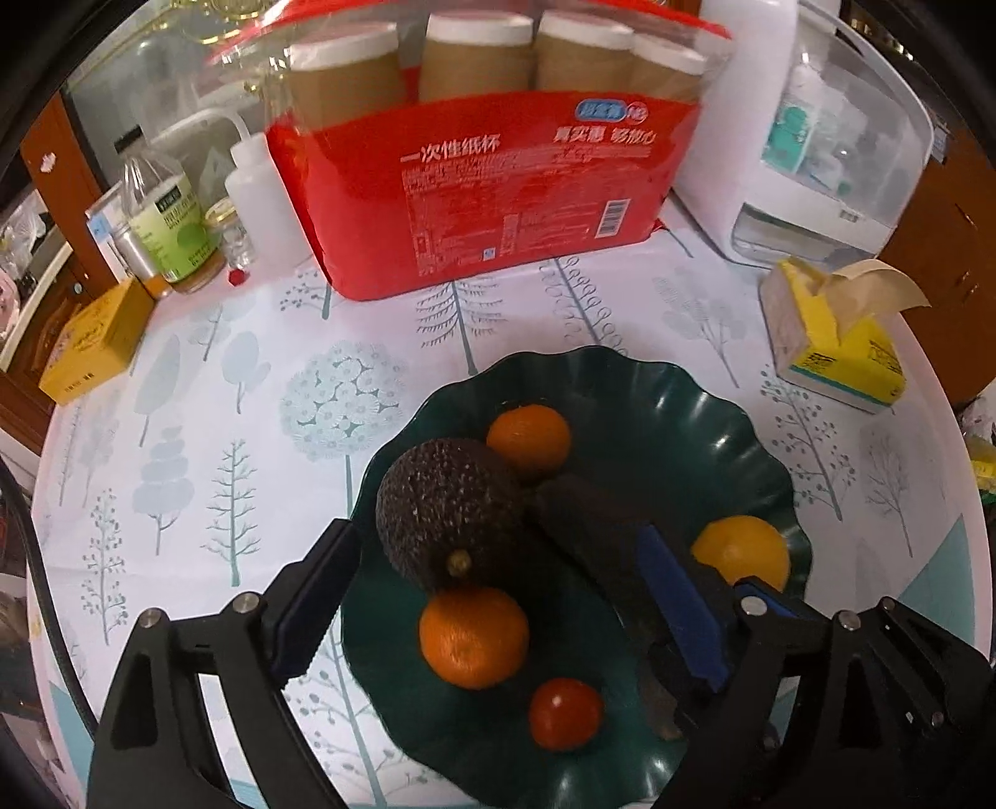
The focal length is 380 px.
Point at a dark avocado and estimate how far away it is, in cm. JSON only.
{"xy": [451, 504], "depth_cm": 12.8}
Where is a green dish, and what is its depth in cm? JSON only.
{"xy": [679, 450], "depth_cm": 19.5}
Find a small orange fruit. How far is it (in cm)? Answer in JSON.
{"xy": [472, 630], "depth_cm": 12.9}
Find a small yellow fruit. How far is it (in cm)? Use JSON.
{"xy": [738, 546], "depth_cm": 13.3}
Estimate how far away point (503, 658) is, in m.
0.130
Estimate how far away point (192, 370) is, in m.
0.241
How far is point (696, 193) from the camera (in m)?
0.281
